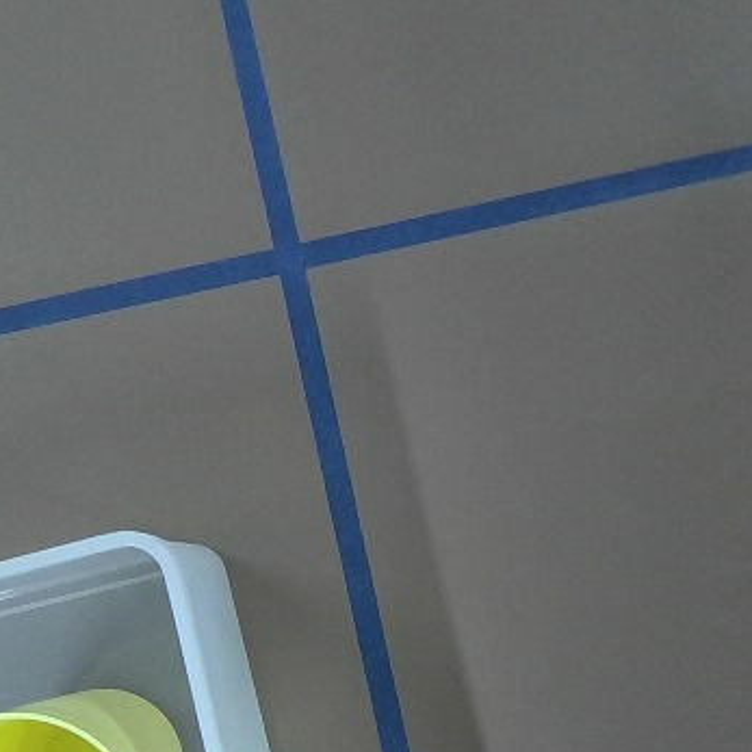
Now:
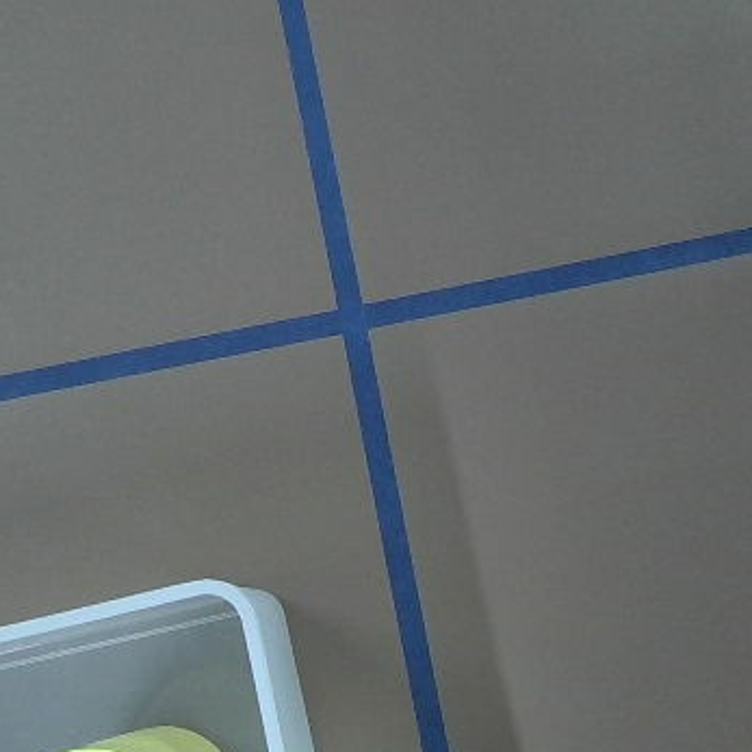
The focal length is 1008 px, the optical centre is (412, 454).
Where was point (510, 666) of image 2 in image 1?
[461, 618]
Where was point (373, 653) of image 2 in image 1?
[319, 608]
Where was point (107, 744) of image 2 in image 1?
[34, 707]
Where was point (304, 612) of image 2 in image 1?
[246, 567]
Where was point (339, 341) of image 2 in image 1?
[275, 282]
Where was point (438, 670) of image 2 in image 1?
[387, 624]
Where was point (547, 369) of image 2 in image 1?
[495, 308]
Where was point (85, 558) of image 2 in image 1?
[15, 515]
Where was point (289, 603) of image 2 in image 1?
[230, 559]
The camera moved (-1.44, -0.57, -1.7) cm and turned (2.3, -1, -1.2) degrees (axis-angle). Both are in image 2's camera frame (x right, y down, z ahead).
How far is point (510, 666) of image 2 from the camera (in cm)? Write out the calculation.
Same point in image 1: (461, 618)
Lens distortion: small
With the camera's turn undone = (461, 618) rotated by (-2.3, 1, 1.2) degrees = (475, 661)
Shift in x = 475 - 510 = -35 px
Pixels from centre = 475 - 412 = 63 px
Depth = (focal length · move right - pixels from centre · move ahead) / shift = (1008 · (-1.44) - 63 · (-1.7)) / (-35) = (-1451.52 - (-107.1)) / (-35) = -1344.42 / (-35) = 38.4 cm
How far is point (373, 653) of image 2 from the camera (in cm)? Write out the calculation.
Same point in image 1: (319, 608)
Lens distortion: small
With the camera's turn undone = (319, 608) rotated by (-2.3, 1, 1.2) degrees = (332, 648)
Shift in x = 332 - 373 = -41 px
Pixels from centre = 332 - 412 = -80 px
Depth = (focal length · move right - pixels from centre · move ahead) / shift = (1008 · (-1.44) - (-80) · (-1.7)) / (-41) = (-1451.52 - 136) / (-41) = -1587.52 / (-41) = 38.7 cm
